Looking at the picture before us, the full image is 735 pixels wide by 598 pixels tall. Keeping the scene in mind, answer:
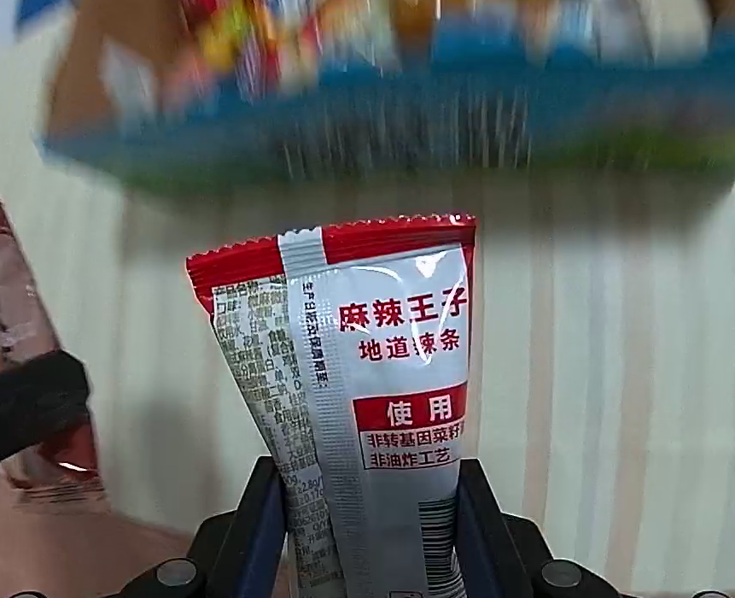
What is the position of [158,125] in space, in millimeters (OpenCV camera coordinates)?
(-96, -81, 221)

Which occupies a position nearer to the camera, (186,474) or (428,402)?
(428,402)

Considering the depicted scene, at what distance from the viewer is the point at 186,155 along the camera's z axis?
0.259 meters

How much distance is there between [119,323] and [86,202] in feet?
0.367

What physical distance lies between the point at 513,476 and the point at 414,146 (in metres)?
0.168

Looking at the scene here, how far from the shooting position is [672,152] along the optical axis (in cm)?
21.6

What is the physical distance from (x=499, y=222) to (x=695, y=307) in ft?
0.363

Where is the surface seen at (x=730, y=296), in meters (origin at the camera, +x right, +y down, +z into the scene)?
(0.182, -0.004, 0.218)

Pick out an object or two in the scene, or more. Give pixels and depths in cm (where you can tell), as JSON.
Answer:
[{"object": "brown packet", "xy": [0, 304]}, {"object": "red-and-silver spicy strip packet", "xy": [370, 425], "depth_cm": 10.3}]

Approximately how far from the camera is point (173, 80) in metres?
0.317

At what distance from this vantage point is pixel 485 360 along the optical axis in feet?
0.847

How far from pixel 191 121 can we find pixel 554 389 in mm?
212

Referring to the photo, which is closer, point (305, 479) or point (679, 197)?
point (305, 479)

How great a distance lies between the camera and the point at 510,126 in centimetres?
21.3

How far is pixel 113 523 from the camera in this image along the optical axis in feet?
1.040

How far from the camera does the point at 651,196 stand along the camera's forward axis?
240 millimetres

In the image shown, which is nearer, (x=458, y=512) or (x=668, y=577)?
(x=458, y=512)

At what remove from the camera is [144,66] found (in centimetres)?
29.6
